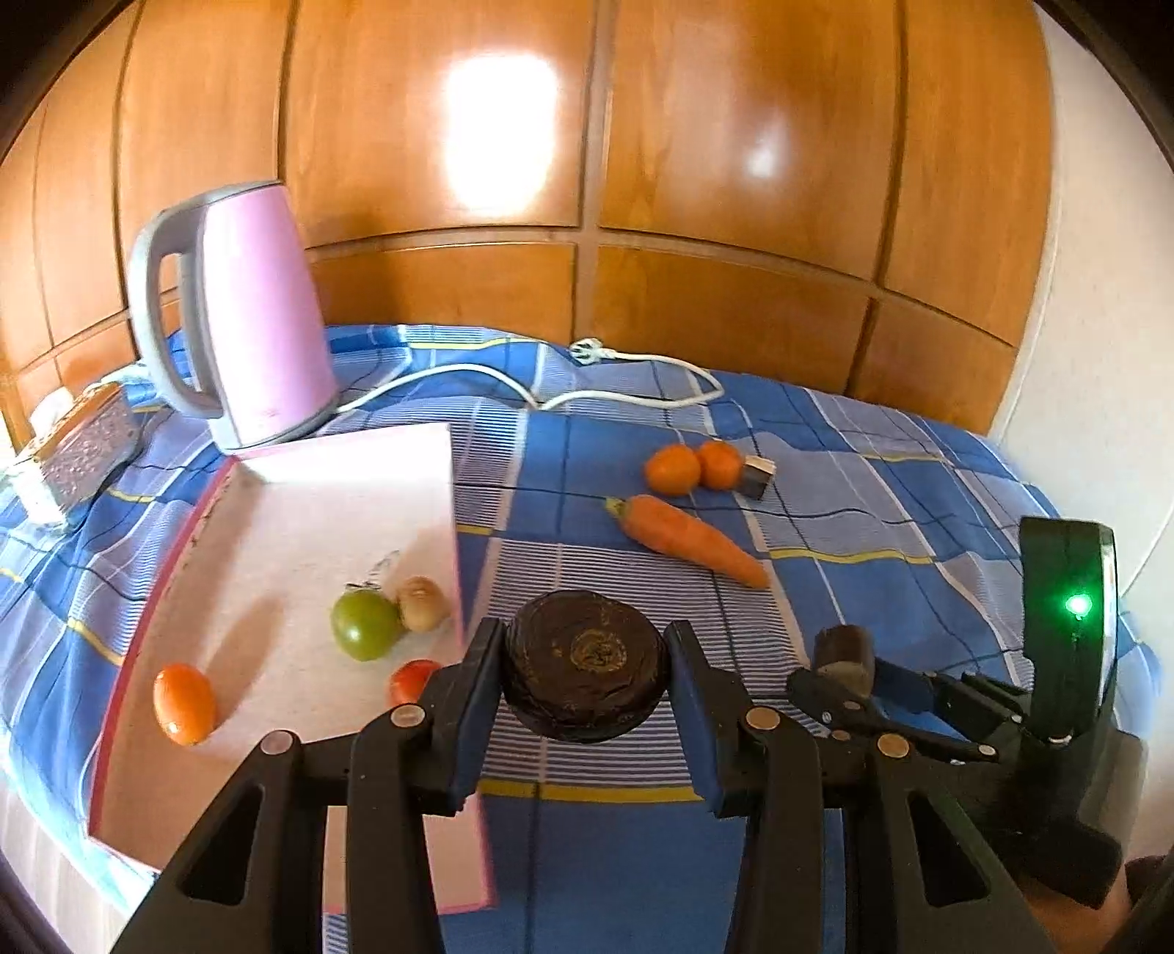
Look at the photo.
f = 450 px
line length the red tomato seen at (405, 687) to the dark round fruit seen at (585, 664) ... 0.10 m
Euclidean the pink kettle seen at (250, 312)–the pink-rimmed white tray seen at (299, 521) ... 0.18 m
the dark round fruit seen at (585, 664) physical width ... 0.04 m
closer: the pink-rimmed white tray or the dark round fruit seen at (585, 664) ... the dark round fruit
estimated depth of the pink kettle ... 0.26 m
